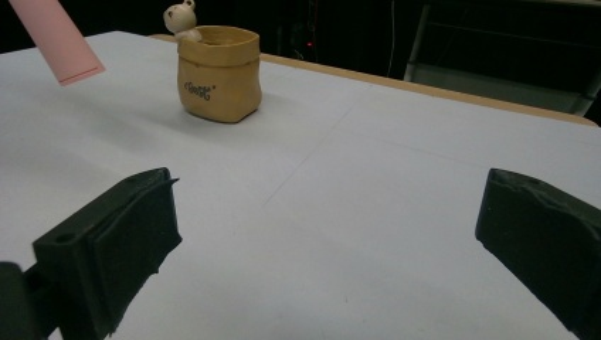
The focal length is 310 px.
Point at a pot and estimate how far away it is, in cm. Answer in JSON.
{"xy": [218, 75], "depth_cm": 27.9}
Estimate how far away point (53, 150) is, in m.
0.256
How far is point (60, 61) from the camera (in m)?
0.210
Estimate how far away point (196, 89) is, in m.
0.292
